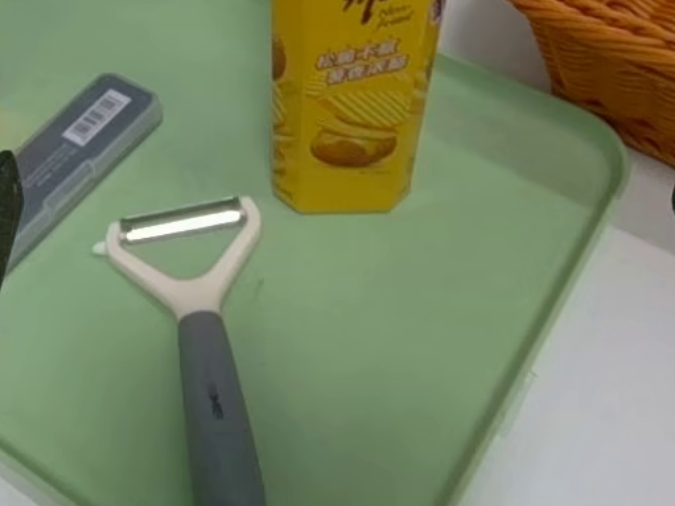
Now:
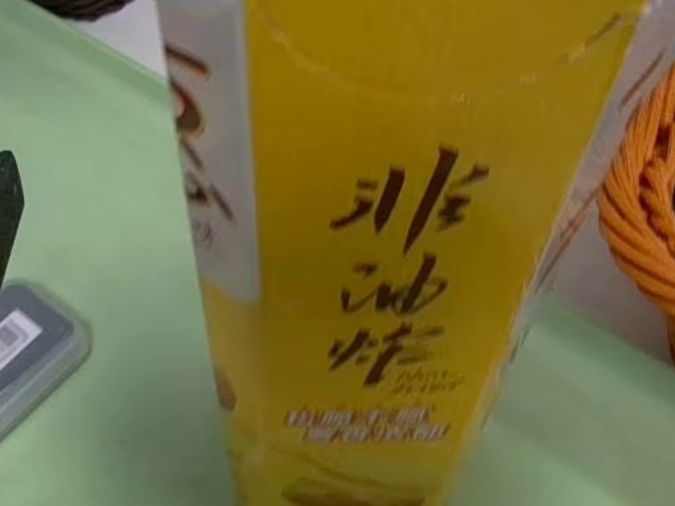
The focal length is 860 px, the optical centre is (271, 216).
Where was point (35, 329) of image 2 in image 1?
[126, 99]
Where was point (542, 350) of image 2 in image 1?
[467, 99]
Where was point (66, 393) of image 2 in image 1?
[149, 143]
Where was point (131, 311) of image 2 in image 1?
[186, 94]
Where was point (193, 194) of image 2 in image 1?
out of view
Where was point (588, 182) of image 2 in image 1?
out of view
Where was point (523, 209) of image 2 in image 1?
out of view
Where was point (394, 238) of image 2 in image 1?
out of view
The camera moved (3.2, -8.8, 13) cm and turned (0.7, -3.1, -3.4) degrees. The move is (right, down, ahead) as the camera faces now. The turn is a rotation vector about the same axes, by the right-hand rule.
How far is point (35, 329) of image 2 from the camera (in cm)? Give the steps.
Match in image 1: (126, 99)
Lens distortion: small
Without the rotation = (126, 99) rotated by (-0.7, 3.1, 3.4) degrees = (180, 104)
Shift in y = 104 - 329 = -225 px
Pixels from centre = 104 - 216 = -112 px
Depth = (focal length * move down - pixels from centre * move ahead) / shift = (860 * (-8.8) - (-112) * 13) / (-225) = (-7568 - (-1456)) / (-225) = -6112 / (-225) = 27.2 cm
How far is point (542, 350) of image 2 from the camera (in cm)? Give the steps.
Match in image 1: (467, 99)
Lens distortion: small
Without the rotation = (467, 99) rotated by (-0.7, 3.1, 3.4) degrees = (523, 121)
Shift in y = 121 - 350 = -229 px
Pixels from centre = 121 - 216 = -95 px
Depth = (focal length * move down - pixels from centre * move ahead) / shift = (860 * (-8.8) - (-95) * 13) / (-229) = (-7568 - (-1235)) / (-229) = -6333 / (-229) = 27.7 cm
